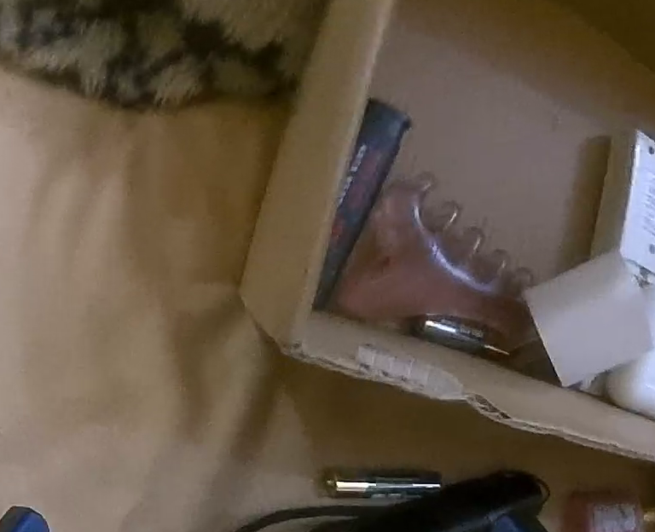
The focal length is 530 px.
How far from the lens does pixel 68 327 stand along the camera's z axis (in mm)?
153

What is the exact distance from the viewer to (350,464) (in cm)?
16.8

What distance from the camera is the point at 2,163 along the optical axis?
0.164 m

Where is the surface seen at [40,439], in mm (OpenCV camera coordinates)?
(-88, 51, 138)

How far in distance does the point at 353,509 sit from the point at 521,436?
7.8cm

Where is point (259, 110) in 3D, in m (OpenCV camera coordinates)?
(-0.026, -0.062, 0.202)

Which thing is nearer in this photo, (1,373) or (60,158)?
(1,373)

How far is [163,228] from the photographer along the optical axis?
0.572 ft

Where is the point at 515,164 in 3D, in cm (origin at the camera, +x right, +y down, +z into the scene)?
(7.9, -4.5, 21.0)

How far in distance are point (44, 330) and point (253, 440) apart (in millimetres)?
77

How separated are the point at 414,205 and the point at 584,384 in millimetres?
102

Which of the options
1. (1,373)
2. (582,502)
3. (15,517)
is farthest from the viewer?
(582,502)

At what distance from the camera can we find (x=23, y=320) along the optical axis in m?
0.149

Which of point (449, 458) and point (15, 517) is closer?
point (15, 517)

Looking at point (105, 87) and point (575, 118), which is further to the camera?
point (575, 118)

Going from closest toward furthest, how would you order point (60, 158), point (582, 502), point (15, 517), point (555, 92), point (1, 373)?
point (15, 517) → point (1, 373) → point (60, 158) → point (582, 502) → point (555, 92)

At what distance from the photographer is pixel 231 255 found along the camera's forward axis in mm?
179

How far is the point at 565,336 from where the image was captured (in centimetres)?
17.1

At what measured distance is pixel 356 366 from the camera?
0.093 metres

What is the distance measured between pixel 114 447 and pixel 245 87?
13.8 cm

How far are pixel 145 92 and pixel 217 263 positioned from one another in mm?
75

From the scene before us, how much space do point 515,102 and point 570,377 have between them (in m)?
0.115

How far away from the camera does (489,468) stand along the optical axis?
0.185 metres
